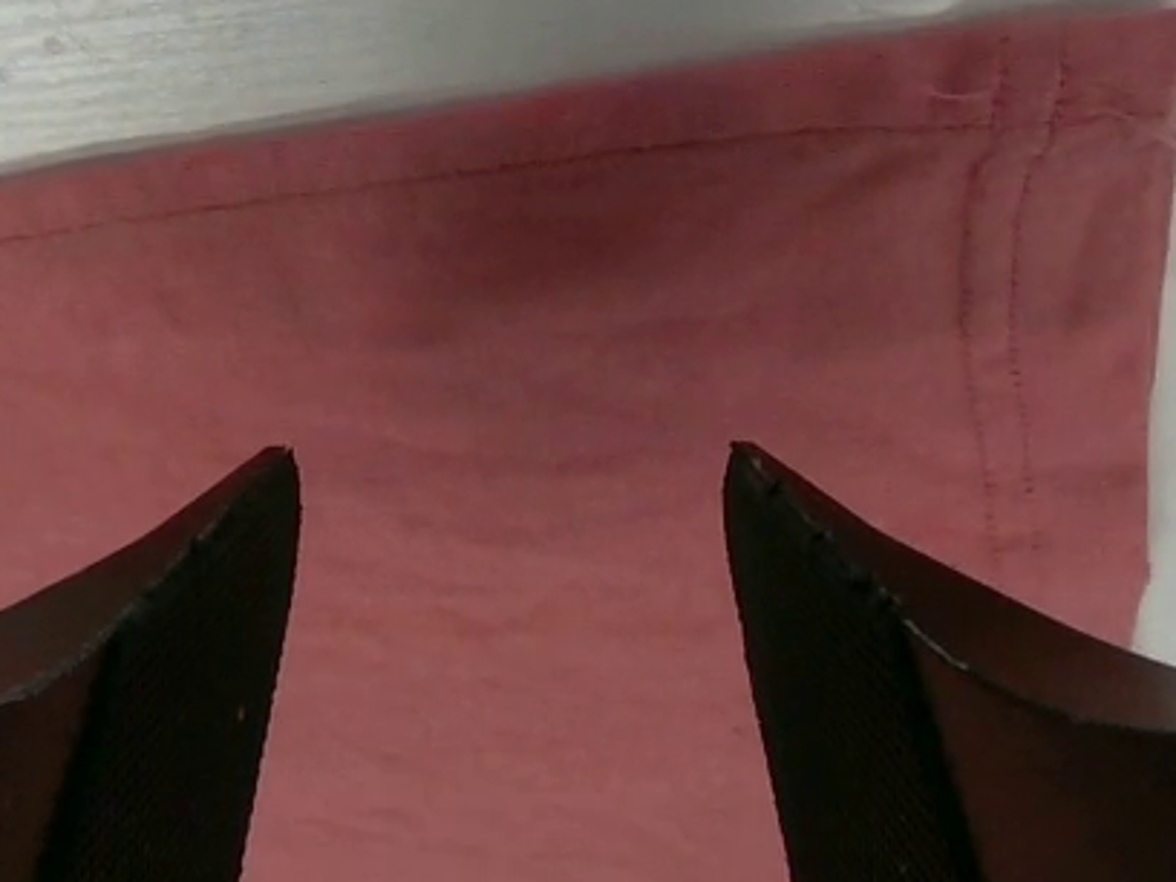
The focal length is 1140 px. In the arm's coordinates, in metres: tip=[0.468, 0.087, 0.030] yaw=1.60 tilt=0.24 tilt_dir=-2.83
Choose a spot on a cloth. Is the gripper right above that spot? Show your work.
Cloth: at (869, 257)
Where the gripper would land: (523, 355)
Error right in the picture ≈ 0.046 m
Error up in the picture ≈ 0.018 m
Picture right, in the arm's axes = (cos(yaw), sin(yaw)) = (cos(1.60), sin(1.60)) = (-0.029, 1.000)
Picture up, in the arm's axes = (-sin(yaw), cos(yaw)) = (-1.000, -0.029)
Move = error right × picture right + error up × picture up = 0.046 × (-0.029, 1.000) + 0.018 × (-1.000, -0.029) = (-0.019, 0.045) m
Target = tip + move = (0.468, 0.087) + (-0.019, 0.045) = (0.449, 0.132) m
Length of the move = √((-0.019)² + 0.045²) = 0.049 m
Lined up (within 0.02 m)? 0.049 ≥ 0.02, so no
